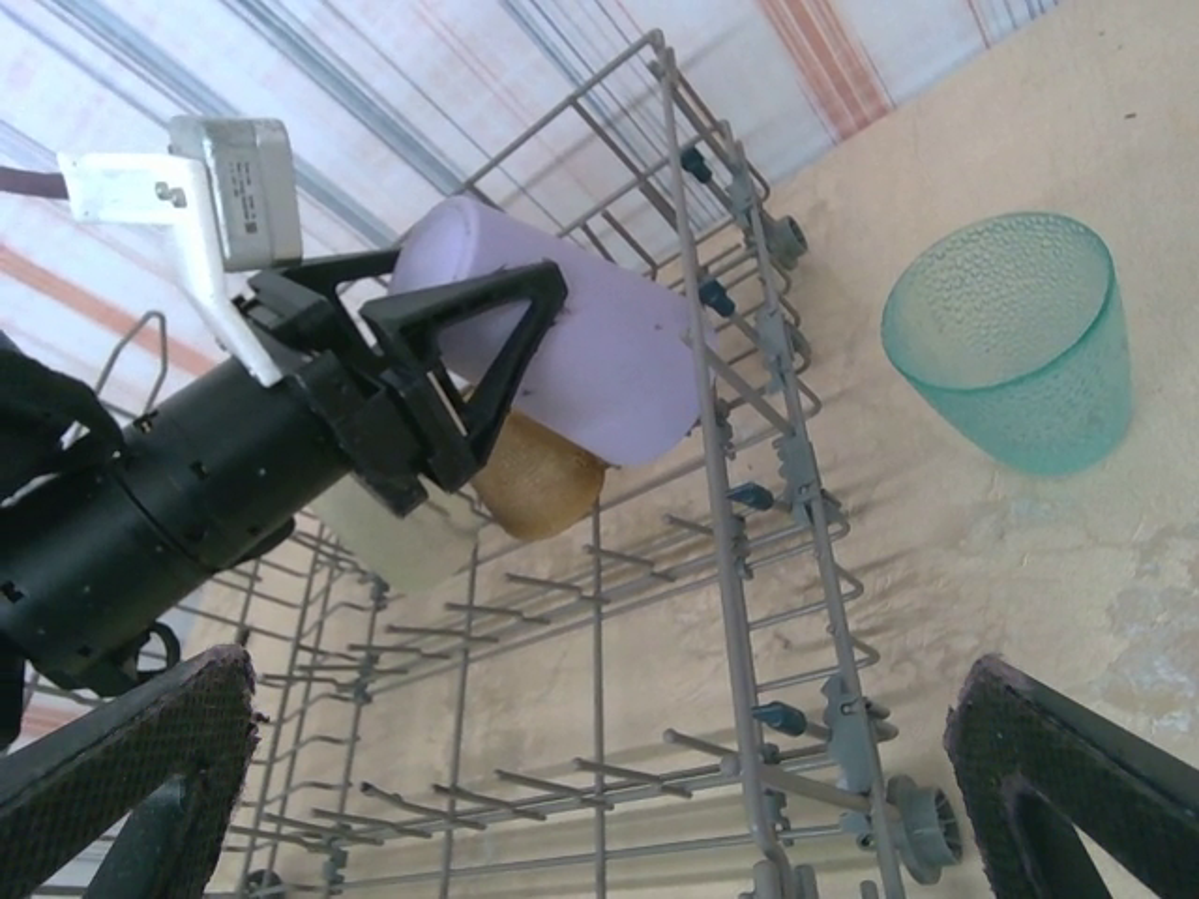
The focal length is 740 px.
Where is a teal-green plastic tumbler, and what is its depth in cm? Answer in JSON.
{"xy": [1005, 328], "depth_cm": 31.8}
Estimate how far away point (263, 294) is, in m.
0.255
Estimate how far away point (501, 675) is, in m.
0.482
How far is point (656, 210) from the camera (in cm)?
57.8
